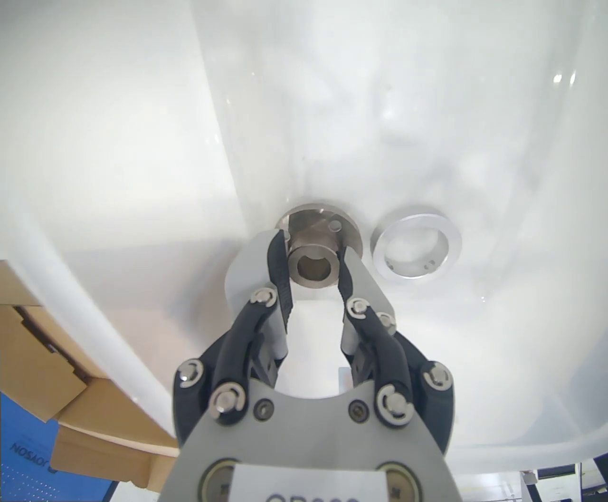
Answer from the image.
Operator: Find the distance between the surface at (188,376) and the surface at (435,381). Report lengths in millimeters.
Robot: ~79mm
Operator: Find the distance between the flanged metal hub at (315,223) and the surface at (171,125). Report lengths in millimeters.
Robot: ~93mm
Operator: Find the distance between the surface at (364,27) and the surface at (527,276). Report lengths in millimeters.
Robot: ~181mm
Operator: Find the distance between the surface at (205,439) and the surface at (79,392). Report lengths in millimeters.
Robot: ~364mm
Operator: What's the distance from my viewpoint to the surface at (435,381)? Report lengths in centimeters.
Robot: ~6.9cm
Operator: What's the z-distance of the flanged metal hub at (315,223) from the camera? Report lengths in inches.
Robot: ~5.1in
